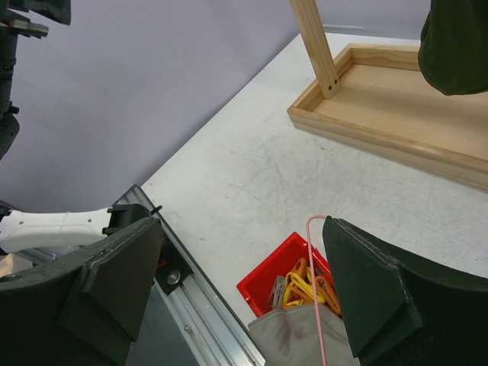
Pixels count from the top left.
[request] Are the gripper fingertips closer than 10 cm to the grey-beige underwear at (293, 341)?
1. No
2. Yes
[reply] 1. No
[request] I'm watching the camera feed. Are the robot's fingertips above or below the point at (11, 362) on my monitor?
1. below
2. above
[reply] 2. above
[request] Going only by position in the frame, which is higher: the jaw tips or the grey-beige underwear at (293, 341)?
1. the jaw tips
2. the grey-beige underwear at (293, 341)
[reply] 1. the jaw tips
